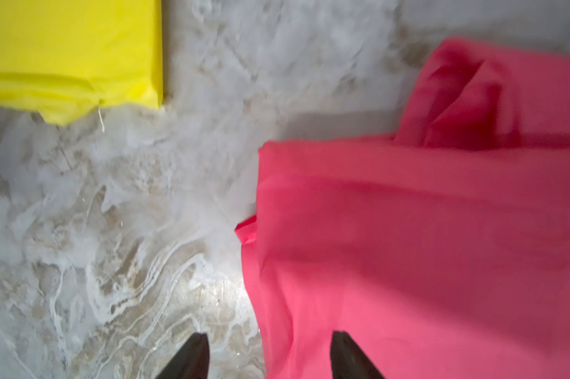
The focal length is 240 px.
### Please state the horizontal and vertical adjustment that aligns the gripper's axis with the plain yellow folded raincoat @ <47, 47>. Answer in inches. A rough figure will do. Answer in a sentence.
In gripper coordinates, pointing the fingers straight at the plain yellow folded raincoat @ <47, 47> calls for a shift of 6 in to the left and 4 in up.

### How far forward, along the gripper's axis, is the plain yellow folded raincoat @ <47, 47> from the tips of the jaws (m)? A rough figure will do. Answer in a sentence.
In the pointing direction, the distance still to close between the jaws and the plain yellow folded raincoat @ <47, 47> is 0.13 m.

